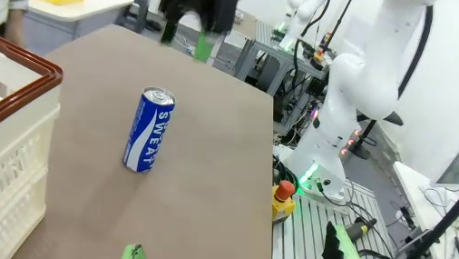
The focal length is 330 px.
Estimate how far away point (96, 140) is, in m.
0.538
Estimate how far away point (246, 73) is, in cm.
271.6
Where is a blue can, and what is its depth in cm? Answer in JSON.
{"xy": [157, 104], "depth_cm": 46.0}
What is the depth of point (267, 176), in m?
0.673
